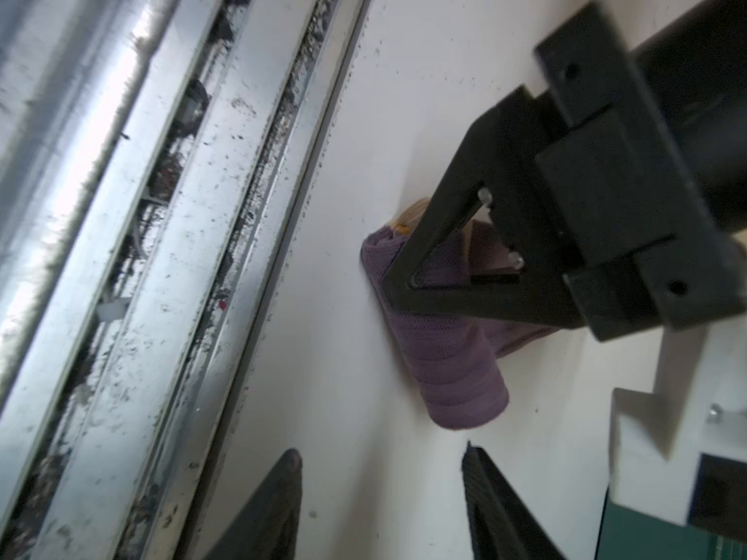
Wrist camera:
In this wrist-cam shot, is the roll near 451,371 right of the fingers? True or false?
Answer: true
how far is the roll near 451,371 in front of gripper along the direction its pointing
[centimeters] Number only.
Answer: 5.3
